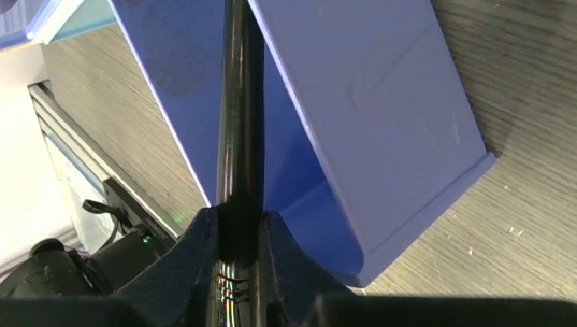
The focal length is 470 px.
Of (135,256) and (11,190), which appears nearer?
(135,256)

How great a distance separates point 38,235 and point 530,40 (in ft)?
2.488

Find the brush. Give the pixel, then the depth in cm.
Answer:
(239, 93), 13.4 cm

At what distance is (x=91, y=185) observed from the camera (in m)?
0.551

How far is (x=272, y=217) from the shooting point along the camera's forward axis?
13.2 centimetres

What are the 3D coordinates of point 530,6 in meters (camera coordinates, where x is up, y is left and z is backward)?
(0.044, -0.068, -0.137)

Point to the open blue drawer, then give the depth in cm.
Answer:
(336, 60), 12.2 cm

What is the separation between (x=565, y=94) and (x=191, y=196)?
0.905ft

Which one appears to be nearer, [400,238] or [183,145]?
[400,238]

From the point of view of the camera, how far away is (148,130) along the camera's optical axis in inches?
14.48

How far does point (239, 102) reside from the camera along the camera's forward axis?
13.3cm

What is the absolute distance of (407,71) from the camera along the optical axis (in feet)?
0.460

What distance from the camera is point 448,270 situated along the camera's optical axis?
0.666 ft

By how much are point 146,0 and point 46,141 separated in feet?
1.843

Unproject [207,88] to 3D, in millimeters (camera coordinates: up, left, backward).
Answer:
(28, 30, -172)

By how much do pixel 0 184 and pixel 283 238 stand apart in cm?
64.9

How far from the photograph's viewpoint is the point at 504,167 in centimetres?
16.4

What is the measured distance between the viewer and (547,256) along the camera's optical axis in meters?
0.168

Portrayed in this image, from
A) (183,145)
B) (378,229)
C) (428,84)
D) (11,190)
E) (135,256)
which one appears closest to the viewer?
(378,229)
